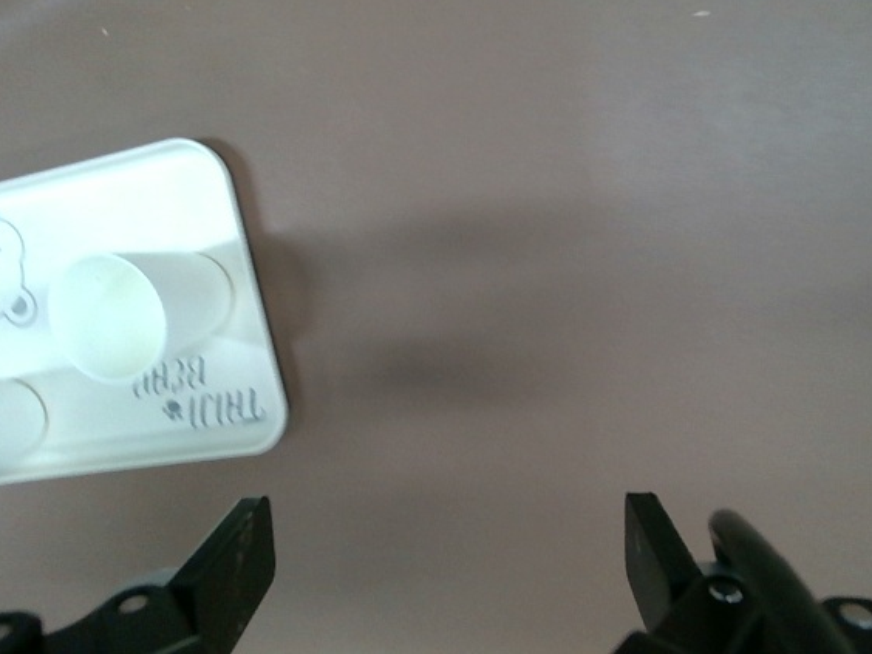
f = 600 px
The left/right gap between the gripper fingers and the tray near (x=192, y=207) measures nineteen centimetres left.
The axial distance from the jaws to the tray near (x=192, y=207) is twenty-five centimetres.
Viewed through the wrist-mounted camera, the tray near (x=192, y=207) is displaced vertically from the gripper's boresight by eight centimetres up.
